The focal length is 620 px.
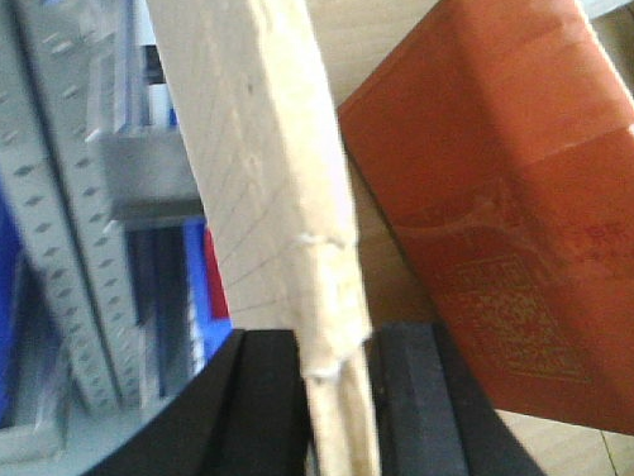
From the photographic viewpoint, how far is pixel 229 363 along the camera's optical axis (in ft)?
0.308

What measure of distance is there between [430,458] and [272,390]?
0.025 metres

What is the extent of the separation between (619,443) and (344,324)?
0.277 meters

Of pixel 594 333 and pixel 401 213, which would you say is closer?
pixel 594 333

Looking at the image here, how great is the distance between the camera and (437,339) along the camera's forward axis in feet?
0.316

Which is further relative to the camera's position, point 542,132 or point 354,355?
point 542,132

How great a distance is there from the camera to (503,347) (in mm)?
252

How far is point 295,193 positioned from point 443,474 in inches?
1.59

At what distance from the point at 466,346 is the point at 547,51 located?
0.492 feet

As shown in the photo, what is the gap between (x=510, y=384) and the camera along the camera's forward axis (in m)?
0.259

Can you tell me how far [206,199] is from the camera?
0.173 metres

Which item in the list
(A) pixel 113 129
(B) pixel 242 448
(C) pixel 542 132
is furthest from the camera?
(A) pixel 113 129

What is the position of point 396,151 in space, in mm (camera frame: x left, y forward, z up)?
(-32, 251, 35)

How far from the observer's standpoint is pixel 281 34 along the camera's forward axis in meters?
0.091

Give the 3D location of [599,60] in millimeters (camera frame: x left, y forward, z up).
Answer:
(-70, 153, 44)

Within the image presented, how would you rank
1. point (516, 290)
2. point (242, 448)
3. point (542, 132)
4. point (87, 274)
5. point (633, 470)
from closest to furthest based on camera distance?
point (242, 448)
point (542, 132)
point (516, 290)
point (633, 470)
point (87, 274)

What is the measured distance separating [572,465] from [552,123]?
19.8 cm

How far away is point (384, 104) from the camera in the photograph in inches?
9.63

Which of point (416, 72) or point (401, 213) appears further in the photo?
point (401, 213)

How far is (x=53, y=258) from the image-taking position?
0.687 meters

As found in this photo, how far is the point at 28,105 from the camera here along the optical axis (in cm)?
44.7

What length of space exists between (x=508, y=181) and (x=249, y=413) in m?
0.139

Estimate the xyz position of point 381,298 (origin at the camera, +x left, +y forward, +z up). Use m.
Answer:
(-0.030, 0.291, -0.028)
